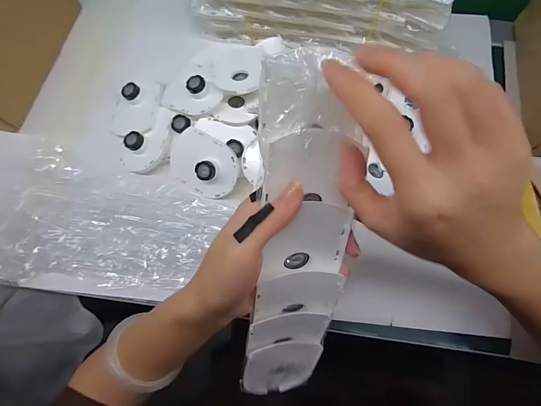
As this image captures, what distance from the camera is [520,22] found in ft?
1.17

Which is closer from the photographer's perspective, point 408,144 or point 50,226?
point 408,144

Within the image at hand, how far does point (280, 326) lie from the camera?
27.8 centimetres

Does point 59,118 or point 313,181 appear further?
point 59,118

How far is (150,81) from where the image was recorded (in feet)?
1.27

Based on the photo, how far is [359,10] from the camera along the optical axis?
0.32 meters

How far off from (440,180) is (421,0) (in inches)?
10.19

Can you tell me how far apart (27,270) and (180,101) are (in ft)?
0.73

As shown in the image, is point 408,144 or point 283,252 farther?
point 283,252

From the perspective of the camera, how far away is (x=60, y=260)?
1.101ft

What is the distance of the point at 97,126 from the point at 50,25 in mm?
144

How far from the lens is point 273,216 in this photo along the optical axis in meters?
0.17

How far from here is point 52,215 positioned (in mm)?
345

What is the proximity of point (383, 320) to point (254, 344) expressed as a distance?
0.415 feet

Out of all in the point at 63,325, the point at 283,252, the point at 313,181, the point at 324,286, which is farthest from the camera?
the point at 63,325

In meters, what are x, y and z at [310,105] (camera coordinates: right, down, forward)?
(0.022, -0.051, 0.172)

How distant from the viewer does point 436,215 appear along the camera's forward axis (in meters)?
0.13

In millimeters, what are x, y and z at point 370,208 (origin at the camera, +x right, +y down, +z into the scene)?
(54, 3, 172)

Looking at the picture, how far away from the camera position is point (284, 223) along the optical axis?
0.18 meters

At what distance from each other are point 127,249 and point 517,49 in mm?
486

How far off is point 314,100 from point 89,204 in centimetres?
28.2

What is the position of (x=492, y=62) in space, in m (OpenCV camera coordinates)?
(0.264, -0.166, 0.363)

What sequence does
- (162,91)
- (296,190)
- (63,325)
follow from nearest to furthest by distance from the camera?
(296,190)
(162,91)
(63,325)
